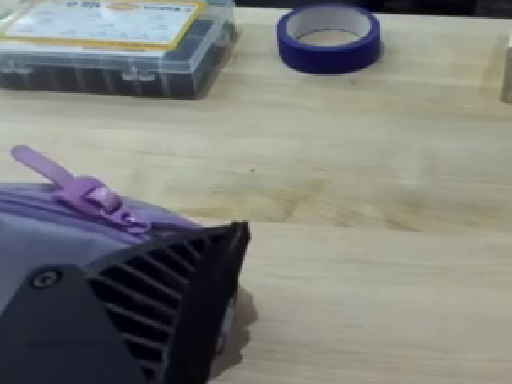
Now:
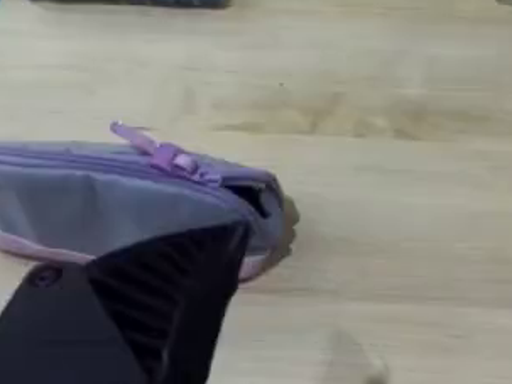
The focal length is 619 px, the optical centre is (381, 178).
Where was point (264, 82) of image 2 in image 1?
[232, 167]
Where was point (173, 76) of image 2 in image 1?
[125, 159]
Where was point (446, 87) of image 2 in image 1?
[449, 178]
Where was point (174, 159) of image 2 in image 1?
[91, 193]
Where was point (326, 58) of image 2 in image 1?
[309, 147]
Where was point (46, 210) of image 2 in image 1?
out of view
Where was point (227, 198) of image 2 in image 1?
hidden
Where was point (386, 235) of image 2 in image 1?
[372, 341]
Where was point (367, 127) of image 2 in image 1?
[353, 216]
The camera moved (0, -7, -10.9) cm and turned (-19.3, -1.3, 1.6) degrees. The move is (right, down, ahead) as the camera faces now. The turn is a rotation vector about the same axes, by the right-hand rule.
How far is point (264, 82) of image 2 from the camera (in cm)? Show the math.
Same point in image 1: (232, 167)
Lens distortion: small
Without the rotation = (232, 167) rotated by (19.3, 1.3, -1.6) degrees = (234, -46)
Disparity in y = -46 - 82 = -128 px
Pixels from centre = -46 - 178 = -224 px
Depth = (focal length * move down - pixels from centre * move ahead) / disparity = (619 * (-7) - (-224) * (-10.9)) / (-128) = (-4333 - 2441.6) / (-128) = -6774.6 / (-128) = 52.9 cm
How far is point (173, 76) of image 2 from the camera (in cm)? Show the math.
Same point in image 1: (125, 159)
Lens distortion: small
Without the rotation = (125, 159) rotated by (19.3, 1.3, -1.6) degrees = (121, -51)
Disparity in y = -51 - 76 = -127 px
Pixels from centre = -51 - 178 = -229 px
Depth = (focal length * move down - pixels from centre * move ahead) / disparity = (619 * (-7) - (-229) * (-10.9)) / (-127) = (-4333 - 2496.1) / (-127) = -6829.1 / (-127) = 53.8 cm
